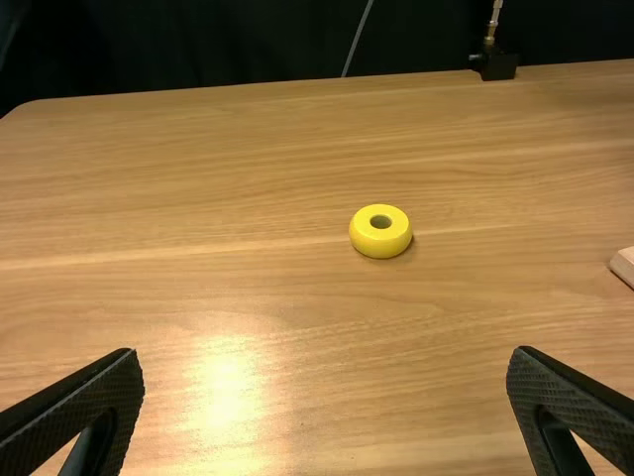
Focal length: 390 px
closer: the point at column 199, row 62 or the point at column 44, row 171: the point at column 44, row 171
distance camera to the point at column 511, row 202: 338 millimetres
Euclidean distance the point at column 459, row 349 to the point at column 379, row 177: 193 millimetres
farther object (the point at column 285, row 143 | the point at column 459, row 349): the point at column 285, row 143
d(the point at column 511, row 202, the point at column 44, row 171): 472 millimetres
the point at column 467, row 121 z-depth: 455 millimetres
